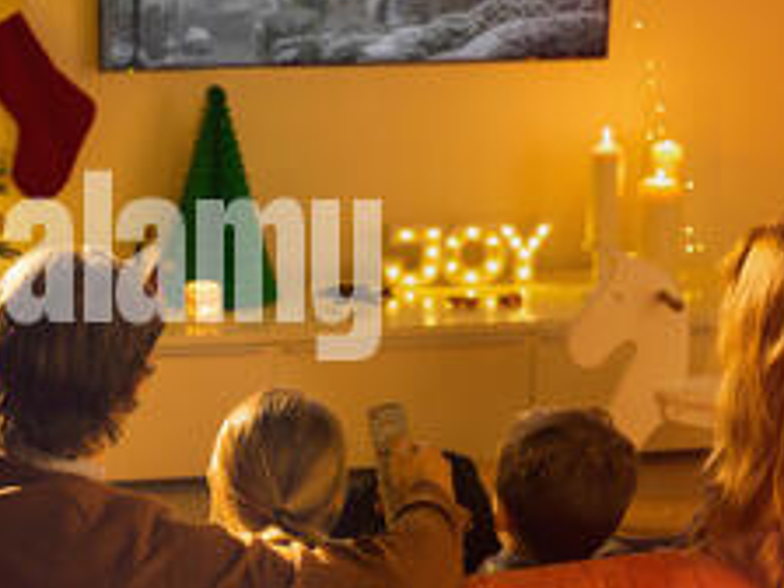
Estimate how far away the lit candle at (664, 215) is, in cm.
475.0
